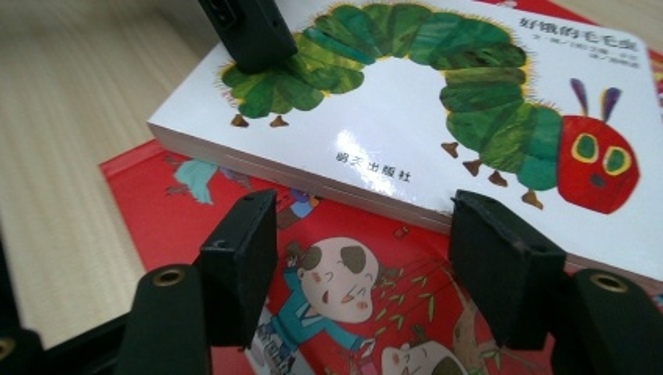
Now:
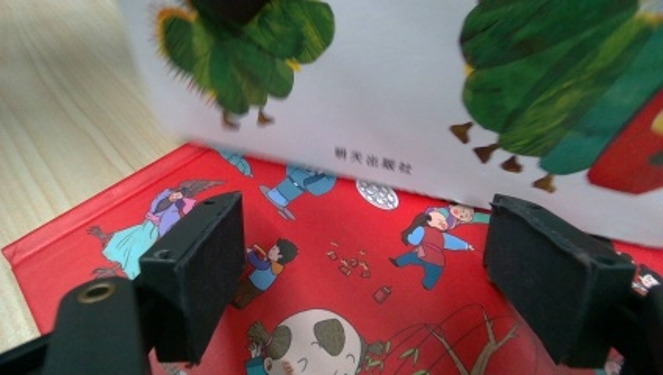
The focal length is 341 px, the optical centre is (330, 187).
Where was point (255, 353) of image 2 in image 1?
[291, 264]
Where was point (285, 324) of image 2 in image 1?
[317, 245]
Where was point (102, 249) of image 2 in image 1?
[174, 173]
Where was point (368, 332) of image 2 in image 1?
[385, 259]
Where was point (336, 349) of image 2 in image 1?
[358, 268]
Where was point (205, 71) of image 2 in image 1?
moved
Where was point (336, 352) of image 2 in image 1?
[358, 271]
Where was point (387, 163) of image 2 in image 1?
moved
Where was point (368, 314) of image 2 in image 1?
[387, 246]
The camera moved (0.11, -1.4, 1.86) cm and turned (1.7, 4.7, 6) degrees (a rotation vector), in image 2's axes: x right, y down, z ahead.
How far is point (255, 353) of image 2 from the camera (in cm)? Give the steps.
Match in image 1: (291, 264)
Lens distortion: small
Corrected for the turn = (291, 264) rotated by (-1.7, -4.7, -6) degrees = (271, 281)
Disparity in y = 281 - 353 = -72 px
Pixels from centre = 281 - 187 = 94 px
Depth = (focal length × move down - pixels from centre × move ahead) / disparity = (341 × (-1.4) - 94 × 1.86) / (-72) = (-477.4 - 174.84) / (-72) = -652.24 / (-72) = 9.1 cm
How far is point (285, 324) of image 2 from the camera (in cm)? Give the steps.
Match in image 1: (317, 245)
Lens distortion: small
Corrected for the turn = (317, 245) rotated by (-1.7, -4.7, -6) degrees = (295, 258)
Disparity in y = 258 - 324 = -66 px
Pixels from centre = 258 - 187 = 71 px
Depth = (focal length × move down - pixels from centre × move ahead) / disparity = (341 × (-1.4) - 71 × 1.86) / (-66) = (-477.4 - 132.06) / (-66) = -609.46 / (-66) = 9.2 cm
